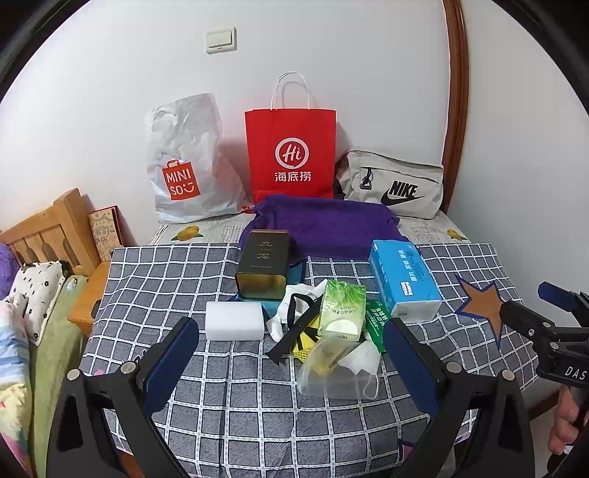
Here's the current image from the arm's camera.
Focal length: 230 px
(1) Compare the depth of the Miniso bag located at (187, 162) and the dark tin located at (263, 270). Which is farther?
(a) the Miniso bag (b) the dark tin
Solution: (a) the Miniso bag
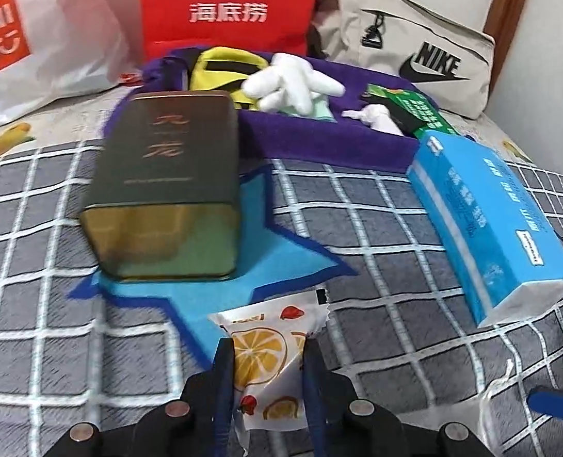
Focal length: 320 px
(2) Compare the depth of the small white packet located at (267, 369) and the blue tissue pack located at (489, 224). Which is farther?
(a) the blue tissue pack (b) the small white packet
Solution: (a) the blue tissue pack
